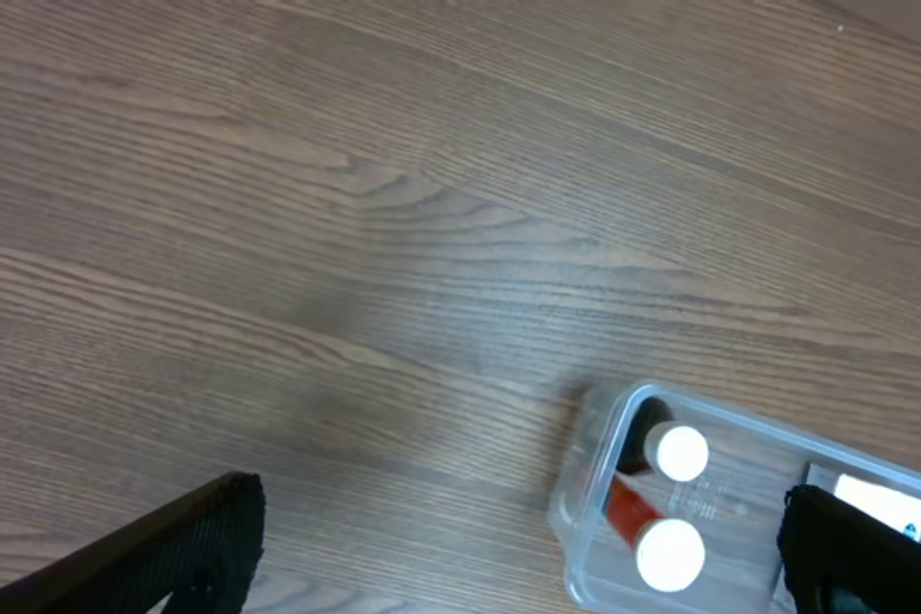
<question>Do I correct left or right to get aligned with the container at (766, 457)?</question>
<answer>right</answer>
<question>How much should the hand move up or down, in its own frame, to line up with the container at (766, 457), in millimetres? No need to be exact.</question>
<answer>226 down</answer>
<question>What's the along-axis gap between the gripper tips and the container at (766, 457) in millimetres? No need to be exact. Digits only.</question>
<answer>271</answer>
